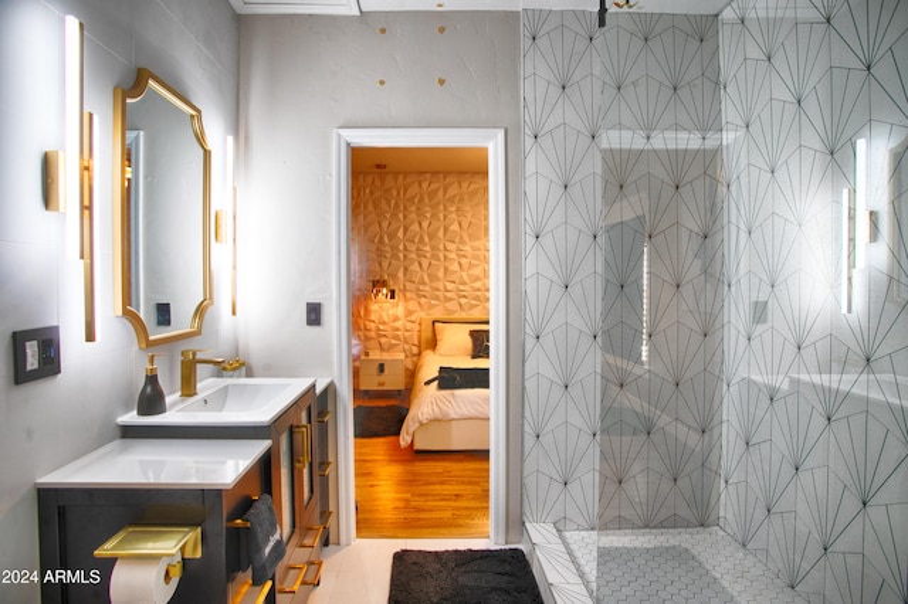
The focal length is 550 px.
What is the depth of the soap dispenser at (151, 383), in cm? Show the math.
Edge pixels: (150, 353), (150, 416)
Real size ≈ 20.7 cm
Apparent size = 416 - 353 = 63 px
Depth = focal length · real size / apparent size = 550 · 20.7 / 63 = 180.7 cm
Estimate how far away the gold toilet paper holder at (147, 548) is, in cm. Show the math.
Edge pixels: (94, 552), (202, 554)
Real size ≈ 25.1 cm
Apparent size = √((202 - 94)² + (554 - 552)²) = 108 px
Depth = focal length · real size / apparent size = 550 · 25.1 / 108 = 127.8 cm
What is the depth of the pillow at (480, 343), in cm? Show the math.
Edge pixels: (479, 329), (479, 358)
Real size ≈ 28.1 cm
Apparent size = 358 - 329 = 29 px
Depth = focal length · real size / apparent size = 550 · 28.1 / 29 = 532.9 cm
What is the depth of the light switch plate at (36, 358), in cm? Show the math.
Edge pixels: (35, 327), (35, 381)
Real size ≈ 13.1 cm
Apparent size = 381 - 327 = 54 px
Depth = focal length · real size / apparent size = 550 · 13.1 / 54 = 133.4 cm
